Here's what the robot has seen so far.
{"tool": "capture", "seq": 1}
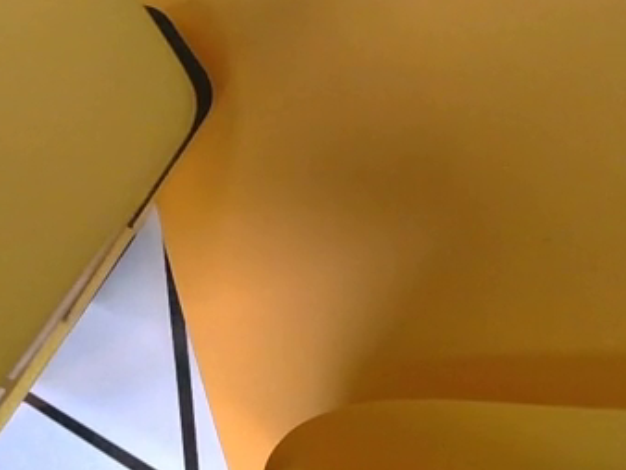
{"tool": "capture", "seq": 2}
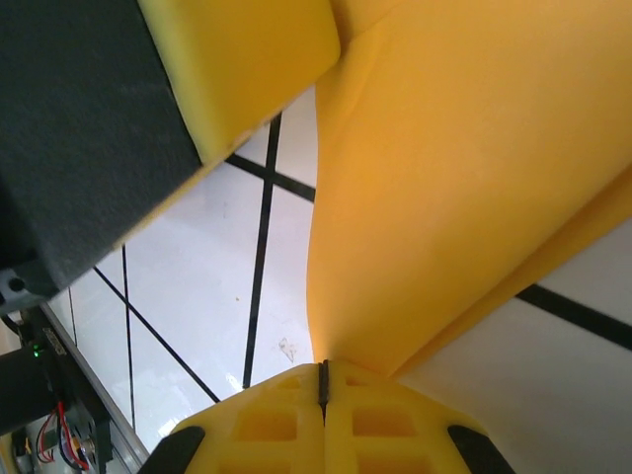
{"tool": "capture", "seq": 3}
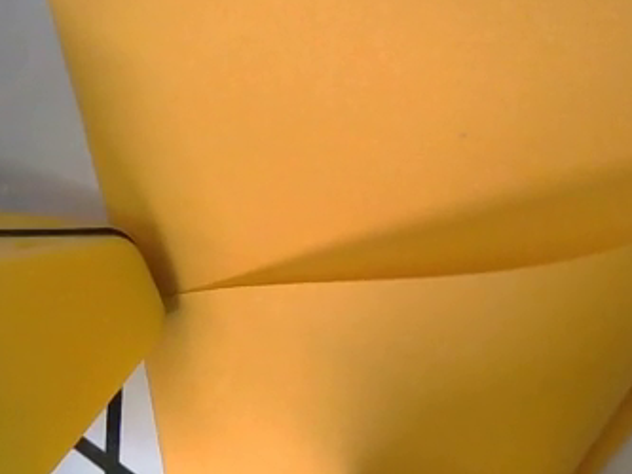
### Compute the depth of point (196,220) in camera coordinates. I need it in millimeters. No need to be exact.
105 millimetres

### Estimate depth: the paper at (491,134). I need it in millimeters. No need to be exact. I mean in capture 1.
75 millimetres

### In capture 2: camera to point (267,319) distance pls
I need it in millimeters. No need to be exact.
124 millimetres

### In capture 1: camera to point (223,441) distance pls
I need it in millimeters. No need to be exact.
116 millimetres

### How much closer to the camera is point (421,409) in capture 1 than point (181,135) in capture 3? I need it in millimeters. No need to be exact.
22 millimetres

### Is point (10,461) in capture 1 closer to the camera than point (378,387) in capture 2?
No

